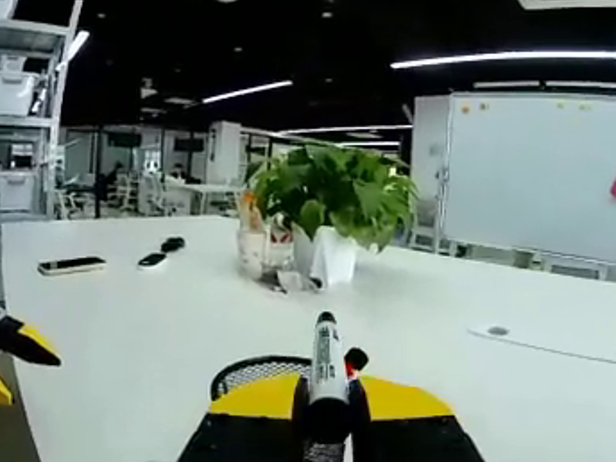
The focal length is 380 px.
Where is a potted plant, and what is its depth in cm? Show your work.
Position in the image: (344, 199)
Opposite edges: (301, 149), (371, 246)
Size in pixels = sqrt((371 - 301)^2 + (246 - 149)^2) = 120 px
True size ≈ 25.3 cm
Depth = focal length * true size / size in pixels = 380 * 25.3 / 120 = 80.1 cm
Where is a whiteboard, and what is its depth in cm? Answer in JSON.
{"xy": [534, 160], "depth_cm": 121.3}
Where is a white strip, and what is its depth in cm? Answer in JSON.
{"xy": [498, 56], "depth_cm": 373.1}
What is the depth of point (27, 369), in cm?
31.1
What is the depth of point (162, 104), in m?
5.57
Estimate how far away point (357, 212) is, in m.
0.73
